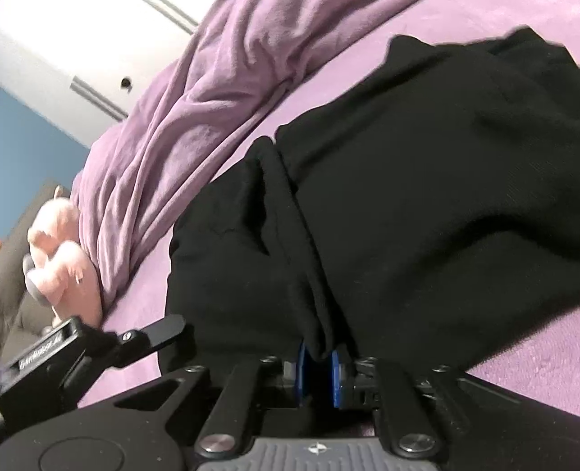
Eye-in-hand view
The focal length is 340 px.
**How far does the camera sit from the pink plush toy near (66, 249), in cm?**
It's roughly 68.7 centimeters from the lens.

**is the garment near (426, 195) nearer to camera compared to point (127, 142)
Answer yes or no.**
yes

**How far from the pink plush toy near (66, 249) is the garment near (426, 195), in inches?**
approx 32.4 inches

